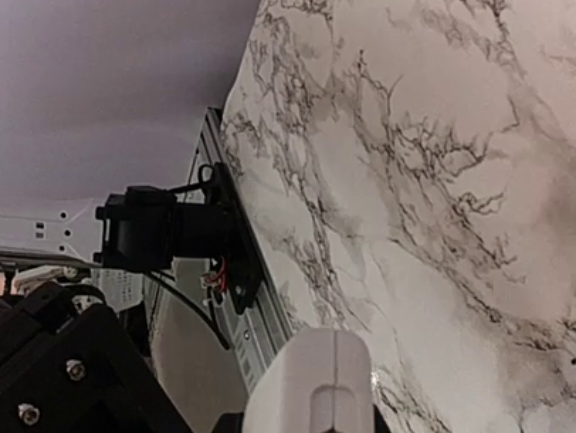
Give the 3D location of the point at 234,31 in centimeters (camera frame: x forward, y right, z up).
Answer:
(61.5, -7.1, 24.4)

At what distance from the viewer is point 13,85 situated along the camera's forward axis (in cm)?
57.0

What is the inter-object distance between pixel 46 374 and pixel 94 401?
18mm

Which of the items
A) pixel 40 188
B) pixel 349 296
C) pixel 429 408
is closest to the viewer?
pixel 429 408

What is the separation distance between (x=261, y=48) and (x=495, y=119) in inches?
13.94

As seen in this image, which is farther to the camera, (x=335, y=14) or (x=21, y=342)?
(x=335, y=14)

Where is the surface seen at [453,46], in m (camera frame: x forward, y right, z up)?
(0.256, 0.095, 0.096)

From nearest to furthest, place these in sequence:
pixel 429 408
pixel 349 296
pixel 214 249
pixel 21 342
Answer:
pixel 21 342, pixel 429 408, pixel 349 296, pixel 214 249

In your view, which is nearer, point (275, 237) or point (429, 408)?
point (429, 408)

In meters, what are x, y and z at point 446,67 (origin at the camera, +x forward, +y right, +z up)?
(0.261, 0.091, 0.084)

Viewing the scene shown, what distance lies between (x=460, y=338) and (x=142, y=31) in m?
0.53

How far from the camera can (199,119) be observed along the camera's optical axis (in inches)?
27.32

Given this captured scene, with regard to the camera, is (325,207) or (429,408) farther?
(325,207)

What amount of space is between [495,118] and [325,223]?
0.18 metres

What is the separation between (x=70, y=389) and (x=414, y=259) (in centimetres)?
20.5

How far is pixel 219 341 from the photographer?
591mm

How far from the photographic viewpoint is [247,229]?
1.718 ft

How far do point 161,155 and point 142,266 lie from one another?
27.5 cm

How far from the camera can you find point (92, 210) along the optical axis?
1.517 ft

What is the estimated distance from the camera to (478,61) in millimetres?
238

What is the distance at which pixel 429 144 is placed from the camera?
0.28m

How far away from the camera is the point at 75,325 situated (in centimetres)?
14.7

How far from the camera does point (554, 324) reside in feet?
0.63
